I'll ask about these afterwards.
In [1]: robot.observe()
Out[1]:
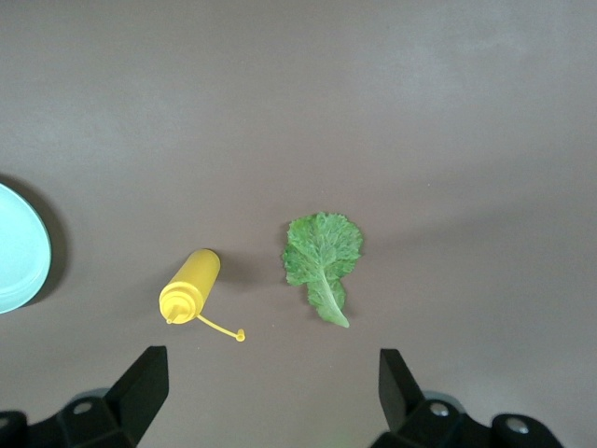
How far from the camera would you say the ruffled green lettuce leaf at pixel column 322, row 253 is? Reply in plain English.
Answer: The depth is 20.4in.
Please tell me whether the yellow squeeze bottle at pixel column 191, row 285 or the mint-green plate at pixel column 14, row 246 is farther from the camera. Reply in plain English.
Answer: The mint-green plate is the farther one.
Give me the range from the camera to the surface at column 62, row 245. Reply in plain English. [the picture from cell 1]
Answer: I'd say 20.0in.
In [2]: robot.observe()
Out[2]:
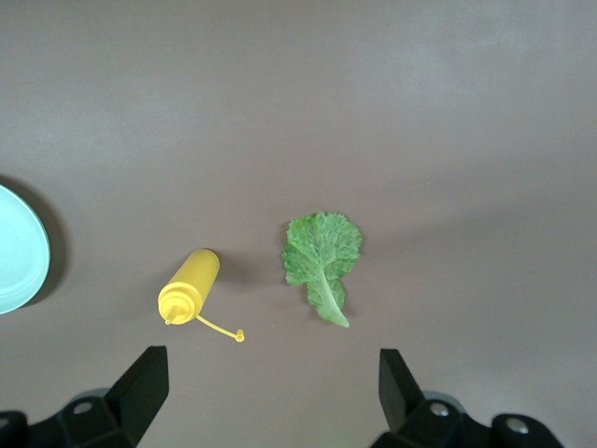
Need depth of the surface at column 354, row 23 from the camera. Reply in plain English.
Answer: Somewhere near 18.4in.
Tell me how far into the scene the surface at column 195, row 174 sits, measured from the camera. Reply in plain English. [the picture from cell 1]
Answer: Roughly 19.6in from the viewpoint.
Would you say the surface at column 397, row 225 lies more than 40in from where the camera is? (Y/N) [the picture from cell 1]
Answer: N.
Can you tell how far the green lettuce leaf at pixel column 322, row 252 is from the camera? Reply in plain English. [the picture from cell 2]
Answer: Approximately 20.3in.
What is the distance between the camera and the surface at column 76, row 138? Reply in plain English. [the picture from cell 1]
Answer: Maybe 18.8in.
